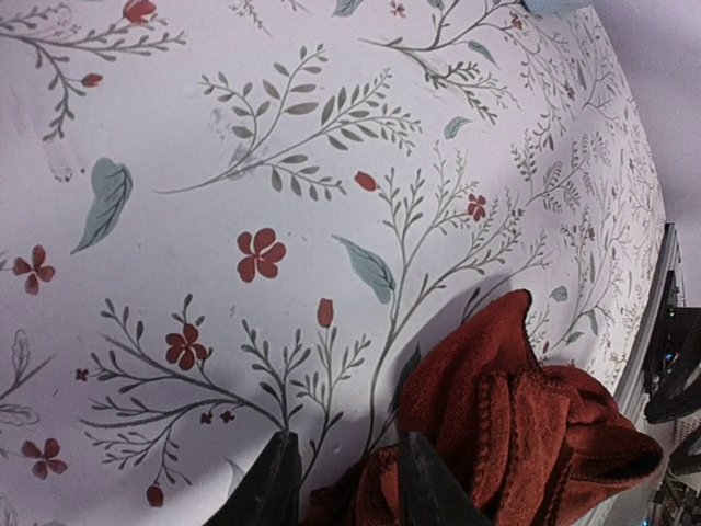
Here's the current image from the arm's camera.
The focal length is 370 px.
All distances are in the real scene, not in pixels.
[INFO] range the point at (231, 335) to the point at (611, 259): 302 millimeters
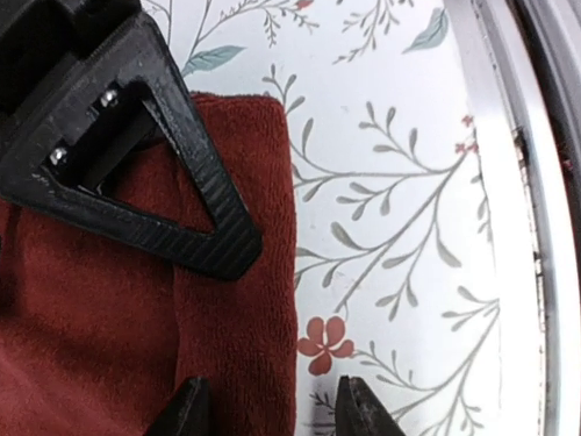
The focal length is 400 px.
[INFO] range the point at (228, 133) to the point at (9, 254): 113 millimeters
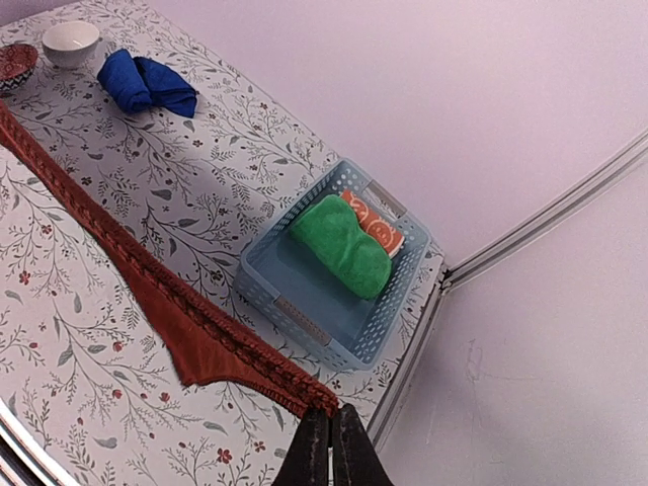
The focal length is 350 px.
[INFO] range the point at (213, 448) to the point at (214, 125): 519 millimeters
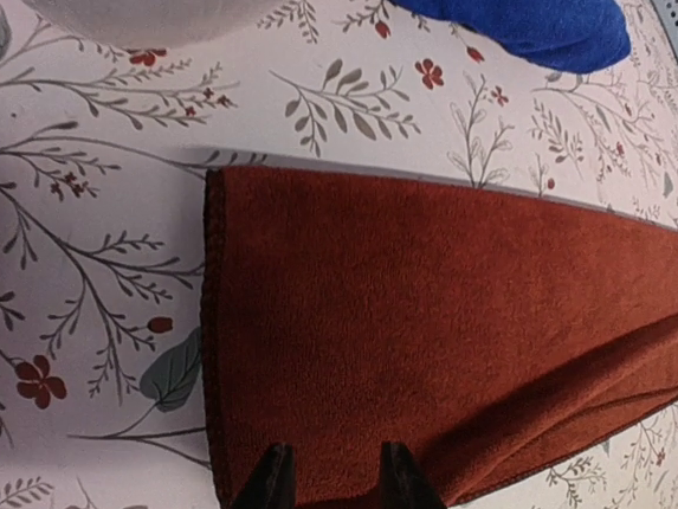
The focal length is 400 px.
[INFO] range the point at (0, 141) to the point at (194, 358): 108 millimeters
